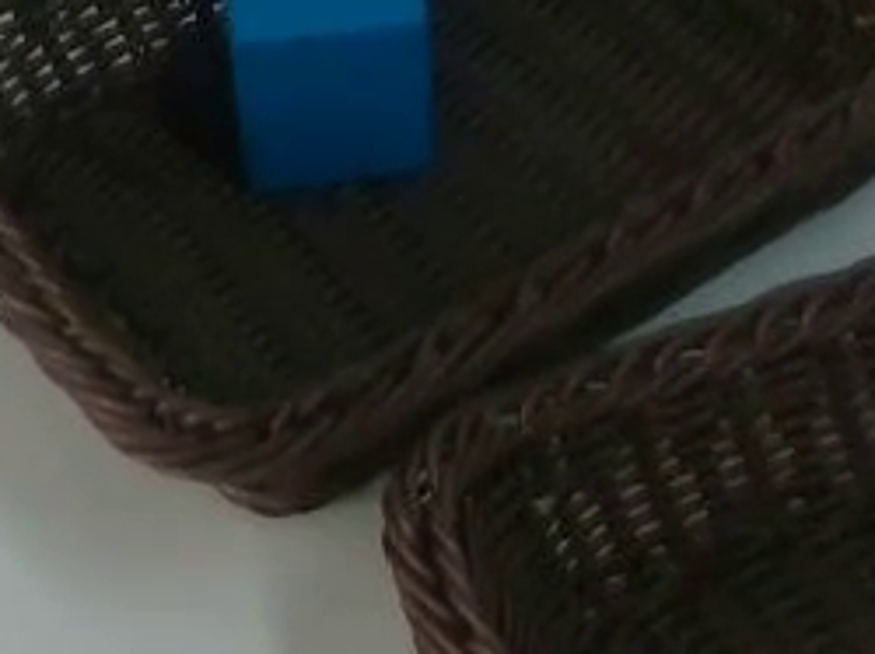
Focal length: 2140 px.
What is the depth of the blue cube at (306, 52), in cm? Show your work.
True size ≈ 4.7 cm
Edge pixels: (234, 61), (425, 39)
Size in pixels = √((425 − 234)² + (61 − 39)²) = 192 px
Depth = focal length × true size / size in pixels = 2140 × 4.7 / 192 = 52.4 cm
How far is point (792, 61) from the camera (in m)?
0.580
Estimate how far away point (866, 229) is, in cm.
55.7
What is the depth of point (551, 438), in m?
0.456
